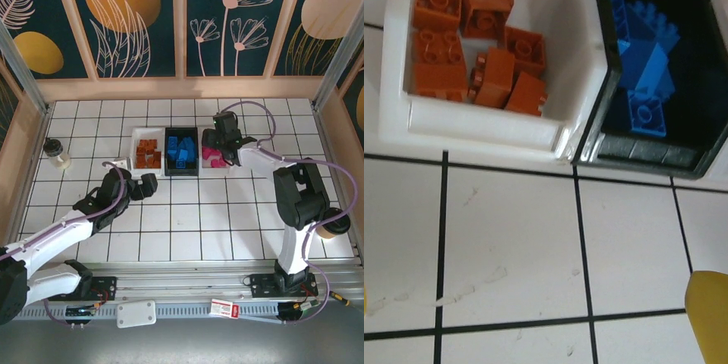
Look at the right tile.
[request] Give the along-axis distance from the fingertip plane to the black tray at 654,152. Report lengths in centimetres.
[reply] 15.1
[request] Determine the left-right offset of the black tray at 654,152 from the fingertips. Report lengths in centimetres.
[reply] 9.6 to the right
